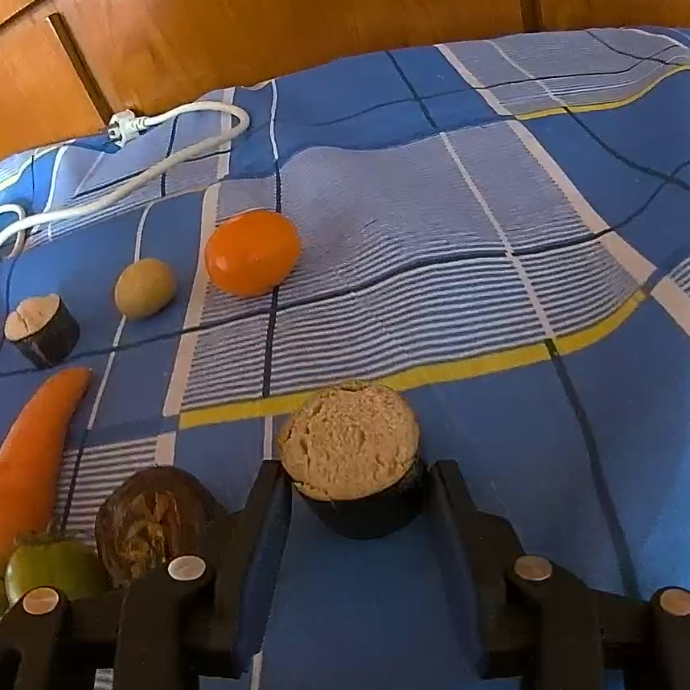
(1) If the wrist turned the camera away from the carrot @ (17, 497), would it be turning left or right?
Solution: Right.
(2) To get the carrot sliding toward the small orange @ (254, 250), which side of it do I hit, left or right, camera view?
Solution: Left.
(3) If the image's left-right axis were kept as is, which side of the green fruit @ (67, 566) would the small orange @ (254, 250) be on: left or right?
Solution: Right.
(4) If depth keying removed only the more distant of the small orange @ (254, 250) and the green fruit @ (67, 566), would the green fruit @ (67, 566) disappear from the picture?
Solution: No.
(5) Would the lens need a longer focus distance for the green fruit @ (67, 566) than for the small orange @ (254, 250)?
Solution: No.
